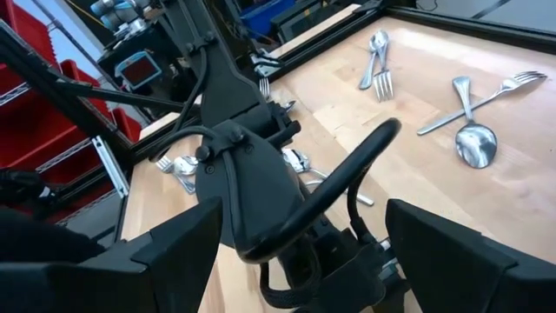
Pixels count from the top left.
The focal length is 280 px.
Operator: which direction should the robot hand go, and how much, to face the handle seen at <462, 82> straight on
Robot: right by 257 millimetres; up by 17 millimetres
Operator: Measured only along the gripper's pointing direction, how far away from the fingertips is the handle seen at <462, 82>?
Robot: roughly 326 millimetres
Operator: How big is the gap between the gripper tips and the spoon seen at <475, 137>?
Robot: roughly 313 millimetres
